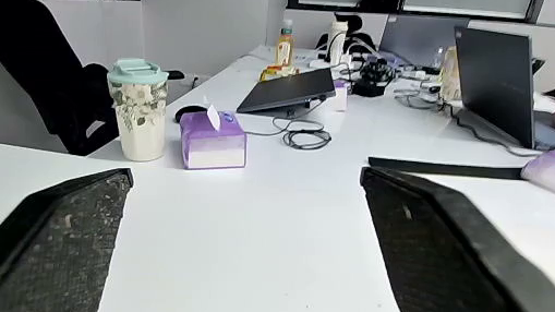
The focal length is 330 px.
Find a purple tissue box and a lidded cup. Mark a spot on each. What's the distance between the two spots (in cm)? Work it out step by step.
Purple tissue box: pixel (213, 141), depth ≈ 51.4 cm
Lidded cup: pixel (139, 109), depth ≈ 49.4 cm
Offset across the image ≈ 11.9 cm
Depth offset = 51.4 - 49.4 = 2.0 cm
Distance = sqrt(offset across the image^2 + depth offset^2) = sqrt(11.9^2 + 2.0^2) = 12.1 cm
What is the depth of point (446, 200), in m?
0.067
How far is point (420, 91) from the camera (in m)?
1.093
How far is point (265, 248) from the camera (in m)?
0.368
